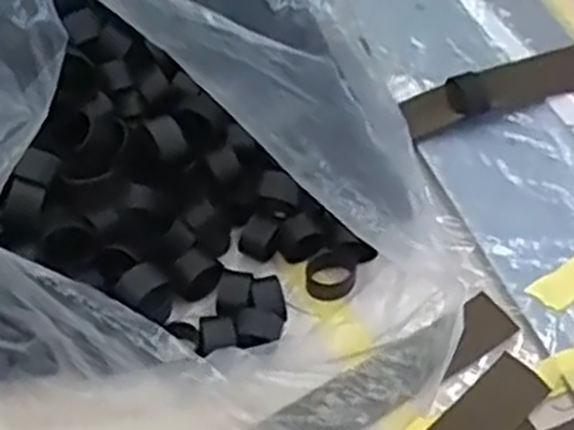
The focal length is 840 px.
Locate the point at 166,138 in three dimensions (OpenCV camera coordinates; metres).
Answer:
(-0.071, -0.045, 0.504)

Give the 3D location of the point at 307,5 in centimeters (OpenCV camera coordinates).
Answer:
(1.0, -10.2, 41.9)

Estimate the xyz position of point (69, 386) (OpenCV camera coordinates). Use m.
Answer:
(-0.117, 0.093, 0.453)

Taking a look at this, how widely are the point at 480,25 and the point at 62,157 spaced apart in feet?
1.147

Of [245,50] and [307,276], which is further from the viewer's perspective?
[307,276]

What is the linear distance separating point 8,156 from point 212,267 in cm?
15.2

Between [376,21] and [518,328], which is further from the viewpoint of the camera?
[376,21]

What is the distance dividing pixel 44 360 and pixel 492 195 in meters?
0.299

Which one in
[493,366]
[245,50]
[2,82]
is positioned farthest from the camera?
[493,366]

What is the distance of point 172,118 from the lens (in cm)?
50.9

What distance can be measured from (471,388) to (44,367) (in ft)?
0.776

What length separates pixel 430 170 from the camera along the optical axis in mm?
564

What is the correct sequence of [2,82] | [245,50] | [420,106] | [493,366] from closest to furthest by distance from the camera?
1. [2,82]
2. [245,50]
3. [493,366]
4. [420,106]

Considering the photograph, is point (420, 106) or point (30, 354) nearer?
point (30, 354)

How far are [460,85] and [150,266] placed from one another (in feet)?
0.844

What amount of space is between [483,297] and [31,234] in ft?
0.878

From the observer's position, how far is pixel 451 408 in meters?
0.460

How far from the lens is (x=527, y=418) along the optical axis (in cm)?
46.1

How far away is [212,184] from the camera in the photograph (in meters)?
0.514

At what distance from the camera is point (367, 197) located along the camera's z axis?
0.460m

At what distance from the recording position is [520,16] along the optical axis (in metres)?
0.666

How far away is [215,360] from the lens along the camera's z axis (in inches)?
17.53

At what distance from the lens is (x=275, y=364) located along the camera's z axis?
0.452 m
